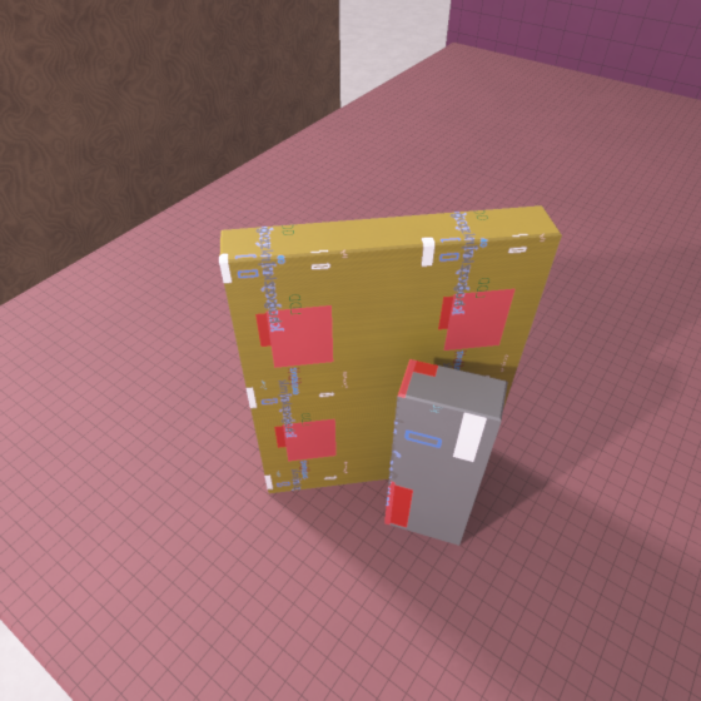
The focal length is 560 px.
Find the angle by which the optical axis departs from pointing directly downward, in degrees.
43 degrees

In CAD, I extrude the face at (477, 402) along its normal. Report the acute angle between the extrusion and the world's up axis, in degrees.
0 degrees

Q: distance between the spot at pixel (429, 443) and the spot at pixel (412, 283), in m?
0.067 m

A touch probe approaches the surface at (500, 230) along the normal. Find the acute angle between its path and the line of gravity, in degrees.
1 degree

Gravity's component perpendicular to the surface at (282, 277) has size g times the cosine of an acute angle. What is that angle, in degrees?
90 degrees

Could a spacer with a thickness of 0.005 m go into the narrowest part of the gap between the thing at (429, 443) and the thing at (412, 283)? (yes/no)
yes

